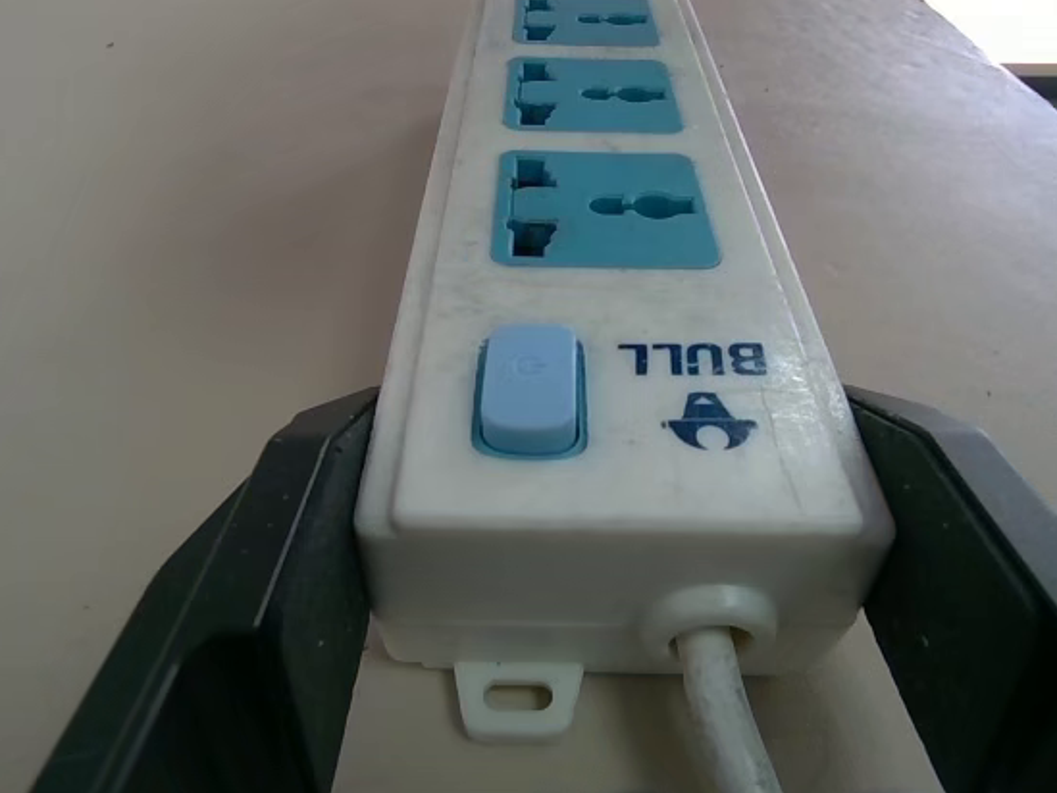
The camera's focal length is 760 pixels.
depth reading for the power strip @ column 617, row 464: 3 in
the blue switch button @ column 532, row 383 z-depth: 3 in
